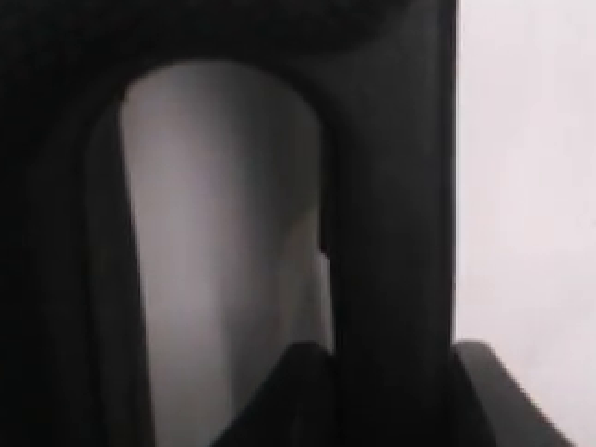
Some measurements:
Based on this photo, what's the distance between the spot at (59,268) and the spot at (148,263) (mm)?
47 mm

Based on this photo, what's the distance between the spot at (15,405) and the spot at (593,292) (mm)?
100 mm

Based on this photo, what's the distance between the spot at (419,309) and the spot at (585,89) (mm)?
60 mm

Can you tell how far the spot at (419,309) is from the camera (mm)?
101 mm

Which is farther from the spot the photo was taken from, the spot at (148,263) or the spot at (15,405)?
the spot at (148,263)

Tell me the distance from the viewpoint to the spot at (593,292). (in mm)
155 mm

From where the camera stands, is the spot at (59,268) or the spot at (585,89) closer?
the spot at (59,268)

